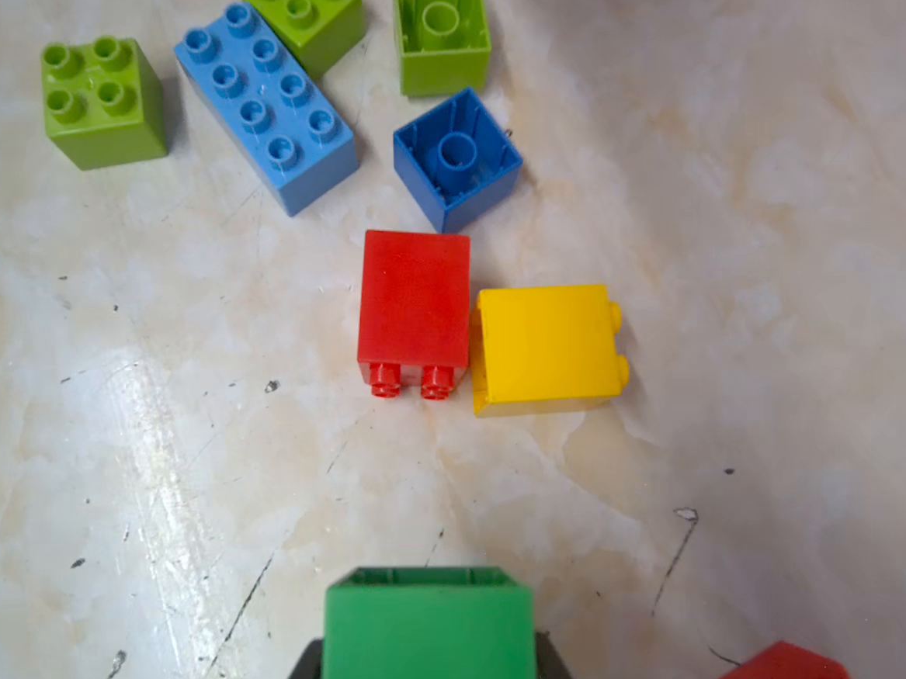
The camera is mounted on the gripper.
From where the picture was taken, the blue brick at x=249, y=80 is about 17.8 cm away.
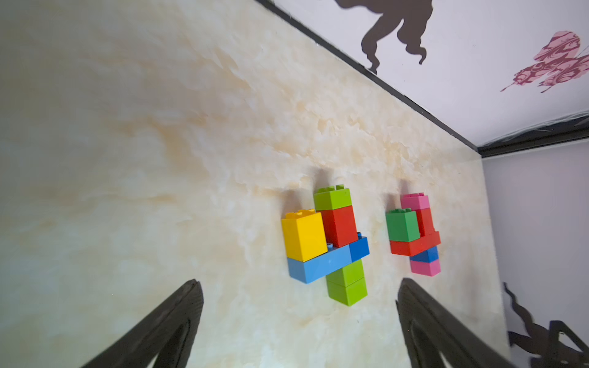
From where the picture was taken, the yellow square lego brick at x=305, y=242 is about 20.1 cm away.
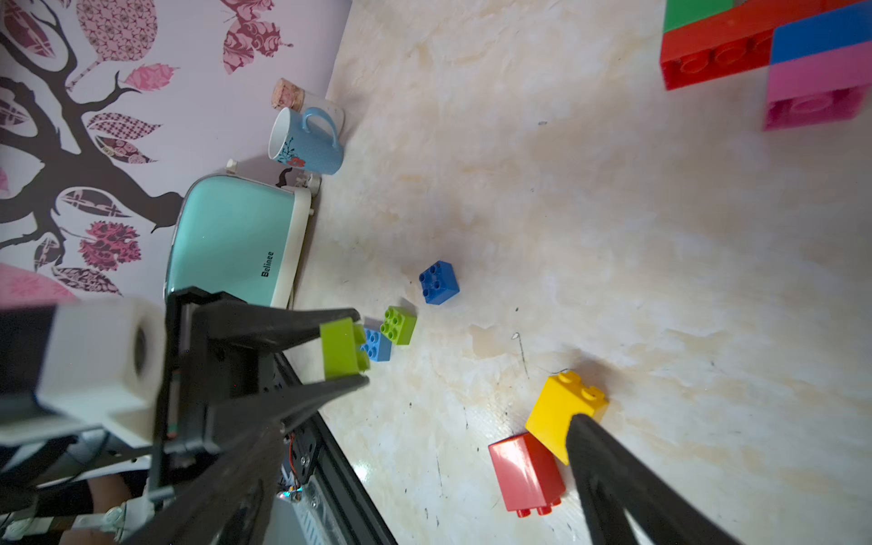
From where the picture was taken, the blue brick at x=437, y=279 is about 31.1 cm away.
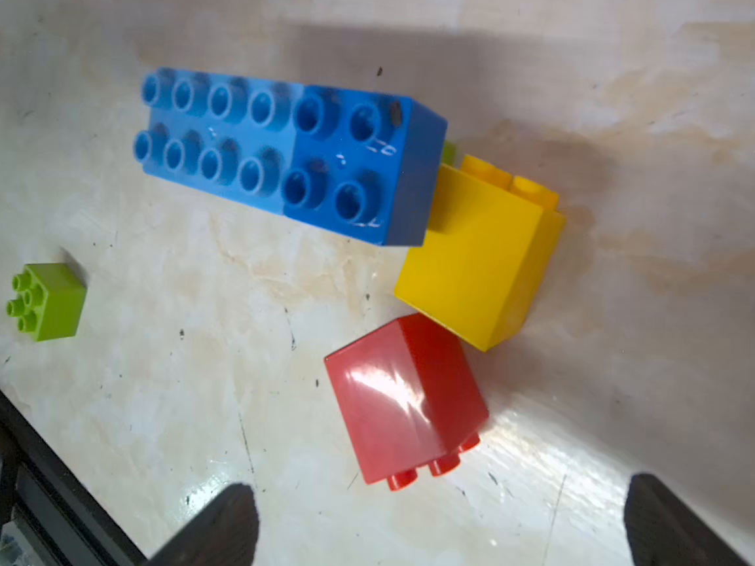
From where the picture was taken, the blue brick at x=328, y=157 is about 10.7 cm away.
